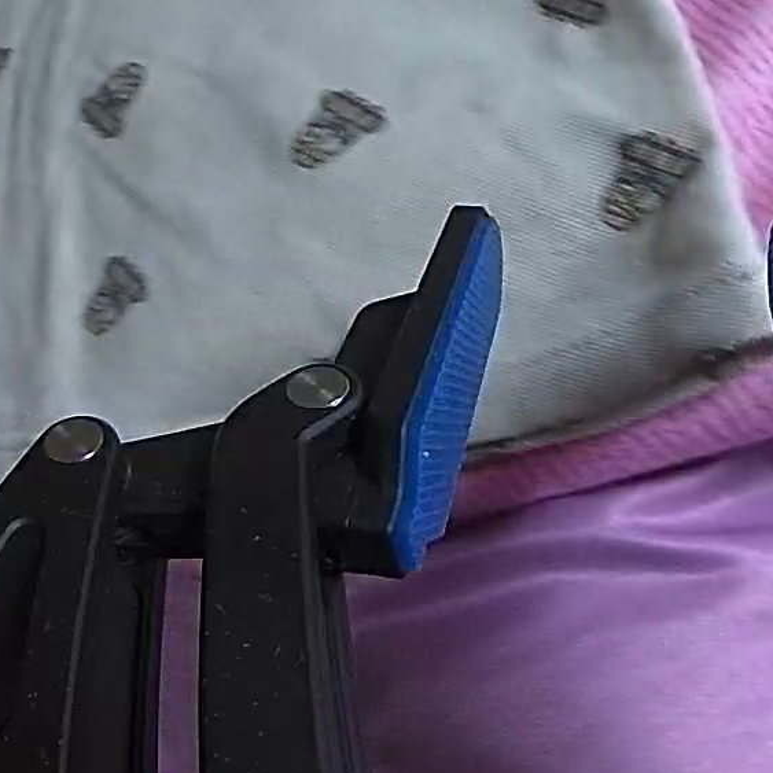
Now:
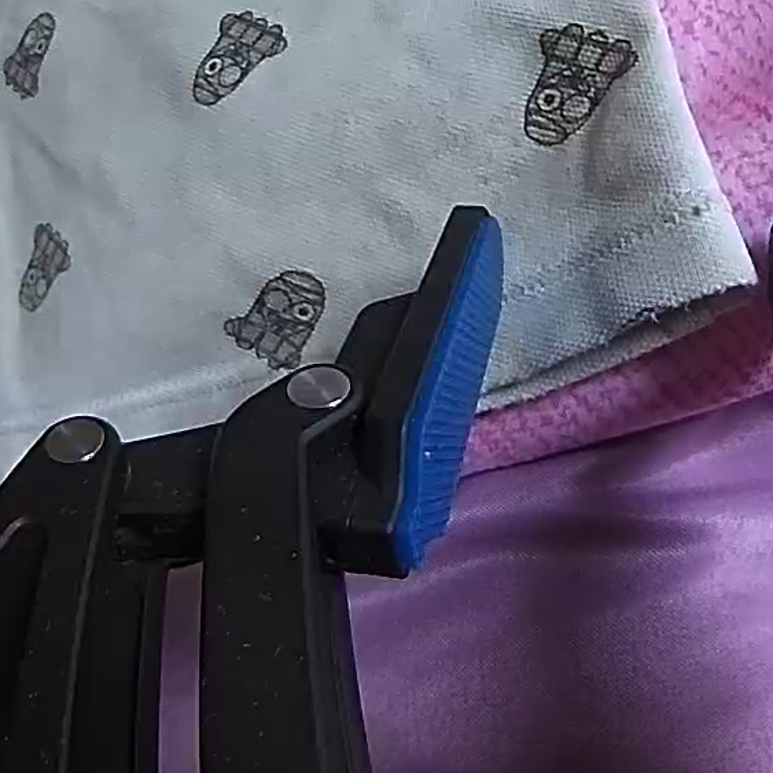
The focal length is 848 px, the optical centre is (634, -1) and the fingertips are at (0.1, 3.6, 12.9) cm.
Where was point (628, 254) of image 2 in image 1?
[684, 310]
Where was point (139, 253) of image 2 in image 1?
[226, 289]
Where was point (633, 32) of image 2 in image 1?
[699, 142]
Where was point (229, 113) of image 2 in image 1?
[329, 176]
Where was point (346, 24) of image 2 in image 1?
[442, 110]
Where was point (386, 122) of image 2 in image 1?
[478, 197]
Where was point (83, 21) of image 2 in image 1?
[173, 74]
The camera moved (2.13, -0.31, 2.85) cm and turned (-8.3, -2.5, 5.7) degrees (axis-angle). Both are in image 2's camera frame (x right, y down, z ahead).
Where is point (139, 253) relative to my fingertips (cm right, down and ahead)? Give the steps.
In image 1: (226, 289)
Lens distortion: too large to triangulate
Depth by eye: about 13.6 cm
Right of the camera: about -9.4 cm
Down from the camera: about 4.8 cm
Offset = (right, down, depth) - fingertips = (-9.4, 4.8, 13.6) - (0.1, 3.6, 12.9) = (-9.5, 1.2, 0.7) cm
Between the fingers? no
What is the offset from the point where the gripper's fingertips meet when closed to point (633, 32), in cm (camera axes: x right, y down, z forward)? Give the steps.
In image 1: (699, 142)
Lens distortion: small
Without the rotation = (699, 142) rotated by (8.3, 2.5, -5.7) degrees = (743, 9)
Disparity in x = 743 - 633 = 110 px
Pixels from centre = 743 - 634 = 109 px
Depth = (focal length * move right - pixels from centre * move ahead) / disparity = (848 * 2.13 - 109 * 2.85) / 110 = (1806.24 - 310.65) / 110 = 1495.59 / 110 = 13.6 cm
Right of the camera = (x - centre x) * depth / focal length = (633 - 634) * 13.6 / 848 = 0.0 cm
Down from the camera = (y - centre y) * depth / focal length = (32 - (-1)) * 13.6 / 848 = 0.5 cm
Offset = (right, down, depth) - fingertips = (0.0, 0.5, 13.6) - (0.1, 3.6, 12.9) = (-0.1, -3.1, 0.7) cm
Between the fingers? no
